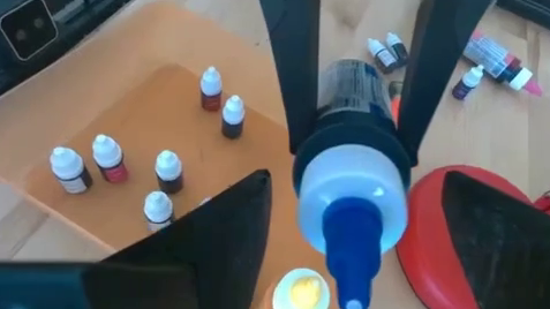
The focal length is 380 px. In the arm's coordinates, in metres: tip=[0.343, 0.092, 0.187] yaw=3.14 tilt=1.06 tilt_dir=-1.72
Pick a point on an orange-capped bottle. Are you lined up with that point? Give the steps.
Orange-capped bottle: pixel (294, 298)
Where the gripper would land if it went straight down: (357, 198)
Offset right in the image ≈ 0.000 m
Offset up in the image ≈ -0.003 m
Image right, in the arm's axes = (cos(yaw), sin(yaw)) = (cos(3.14), sin(3.14)) = (-1.000, 0.002)
Image up, in the arm's axes = (-sin(yaw), cos(yaw)) = (-0.002, -1.000)
Move = offset right × image right + offset up × image up = 0.000 × (-1.000, 0.002) + (-0.003) × (-0.002, -1.000) = (0.000, 0.003) m
Target = tip + move = (0.343, 0.092) + (0.000, 0.003) = (0.343, 0.095) m
Distance to move = √(0.000² + 0.003²) = 0.003 m
Lined up (within 0.02 m)? 0.003 < 0.02, so yes
